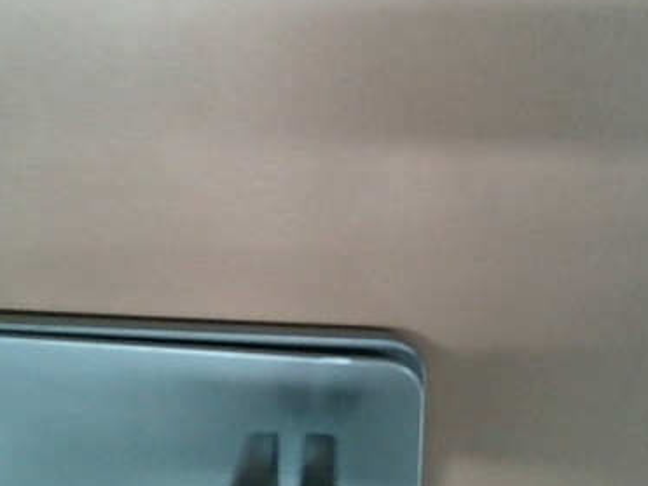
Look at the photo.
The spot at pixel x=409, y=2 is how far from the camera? 14.7 cm
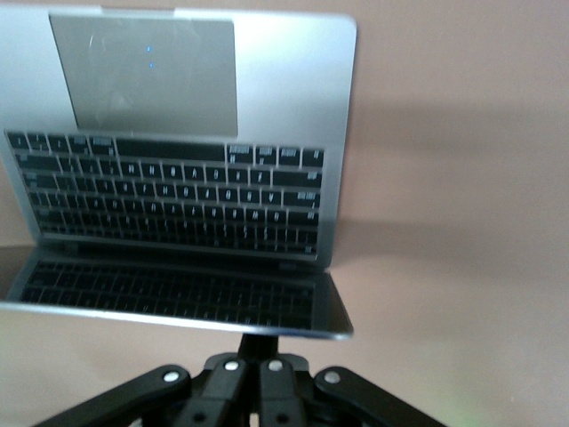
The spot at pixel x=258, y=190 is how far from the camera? 29.4 cm
